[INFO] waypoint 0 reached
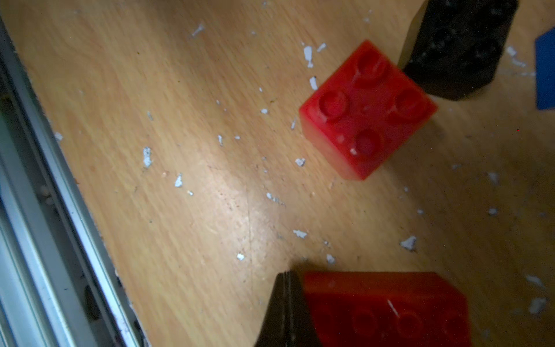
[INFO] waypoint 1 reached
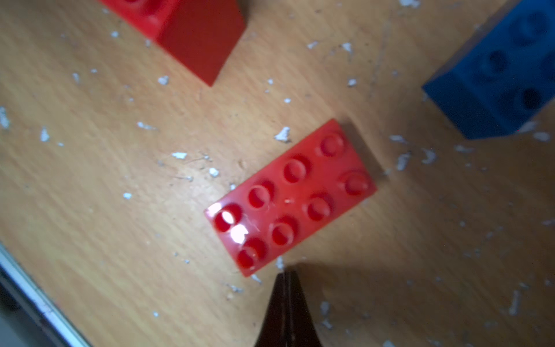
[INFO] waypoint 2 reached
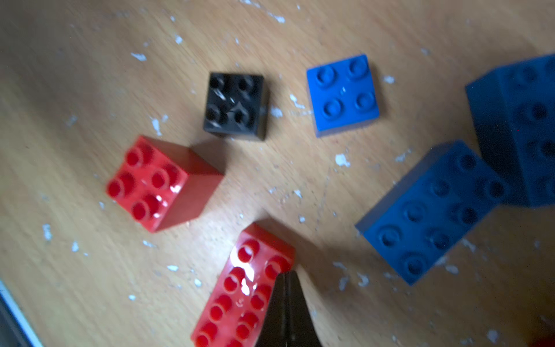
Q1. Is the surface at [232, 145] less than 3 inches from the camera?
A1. Nope

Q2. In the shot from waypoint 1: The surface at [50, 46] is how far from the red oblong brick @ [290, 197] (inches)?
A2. Approx. 5.7 inches

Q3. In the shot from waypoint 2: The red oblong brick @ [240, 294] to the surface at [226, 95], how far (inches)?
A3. Approx. 3.8 inches

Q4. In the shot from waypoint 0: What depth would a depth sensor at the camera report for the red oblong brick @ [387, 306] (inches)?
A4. Approx. 3.0 inches

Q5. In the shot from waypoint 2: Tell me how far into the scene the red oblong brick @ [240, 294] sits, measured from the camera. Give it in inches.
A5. Approx. 3.8 inches

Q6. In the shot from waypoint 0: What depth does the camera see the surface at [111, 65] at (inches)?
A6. Approx. 4.9 inches

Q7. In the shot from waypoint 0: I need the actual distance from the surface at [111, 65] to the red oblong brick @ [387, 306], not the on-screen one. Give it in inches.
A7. Approx. 7.7 inches

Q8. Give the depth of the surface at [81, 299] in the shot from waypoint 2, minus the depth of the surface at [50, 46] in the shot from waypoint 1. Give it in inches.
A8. 1.3 inches

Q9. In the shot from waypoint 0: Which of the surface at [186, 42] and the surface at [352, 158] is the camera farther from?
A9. The surface at [186, 42]

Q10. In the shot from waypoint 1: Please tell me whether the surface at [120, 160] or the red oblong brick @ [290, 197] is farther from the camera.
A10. The surface at [120, 160]

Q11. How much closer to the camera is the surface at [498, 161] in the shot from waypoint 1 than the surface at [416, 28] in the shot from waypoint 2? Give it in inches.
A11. 0.9 inches

